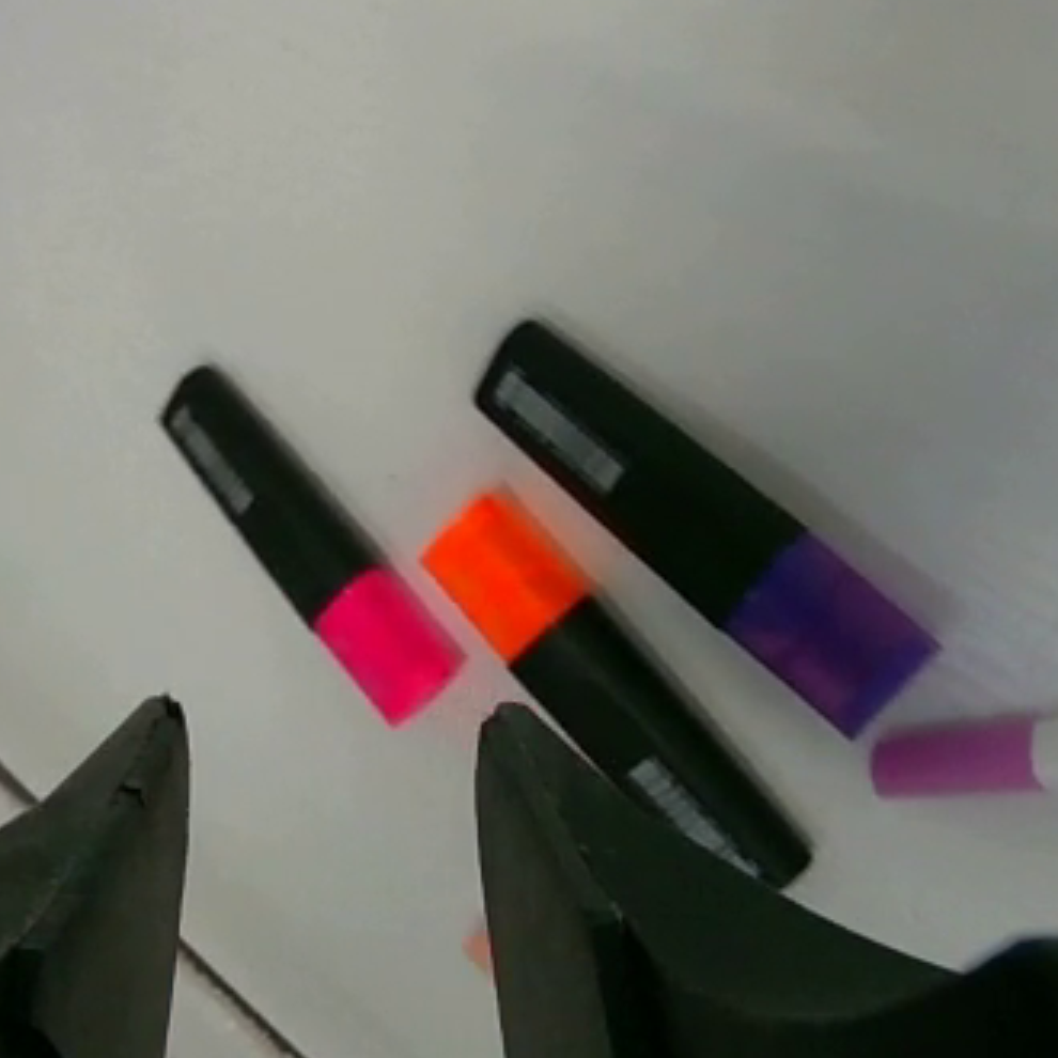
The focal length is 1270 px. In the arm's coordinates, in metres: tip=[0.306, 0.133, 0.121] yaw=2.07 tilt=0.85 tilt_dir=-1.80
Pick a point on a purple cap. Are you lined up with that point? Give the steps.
Purple cap: pixel (841, 646)
Going straight down, the gripper lands at: (760, 490)
Error right in the picture ≈ 0.021 m
Error up in the picture ≈ -0.025 m
Picture right, in the arm's axes = (cos(yaw), sin(yaw)) = (cos(2.07), sin(2.07)) = (-0.479, 0.878)
Picture up, in the arm's axes = (-sin(yaw), cos(yaw)) = (-0.878, -0.479)
Move = error right × picture right + error up × picture up = 0.021 × (-0.479, 0.878) + (-0.025) × (-0.878, -0.479) = (0.012, 0.030) m
Target = tip + move = (0.306, 0.133) + (0.012, 0.030) = (0.318, 0.163) m
Distance to move = √(0.012² + 0.030²) = 0.032 m
Lined up (within 0.02 m)? 0.032 ≥ 0.02, so no
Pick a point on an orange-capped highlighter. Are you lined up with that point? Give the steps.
Orange-capped highlighter: pixel (495, 559)
Going straight down, the gripper lands at: (760, 490)
Error right in the picture ≈ -0.056 m
Error up in the picture ≈ -0.025 m
Picture right, in the arm's axes = (cos(yaw), sin(yaw)) = (cos(2.07), sin(2.07)) = (-0.479, 0.878)
Picture up, in the arm's axes = (-sin(yaw), cos(yaw)) = (-0.878, -0.479)
Move = error right × picture right + error up × picture up = -0.056 × (-0.479, 0.878) + (-0.025) × (-0.878, -0.479) = (0.049, -0.037) m
Target = tip + move = (0.306, 0.133) + (0.049, -0.037) = (0.355, 0.096) m
Distance to move = √(0.049² + (-0.037)²) = 0.061 m
Lined up (within 0.02 m)? 0.061 ≥ 0.02, so no
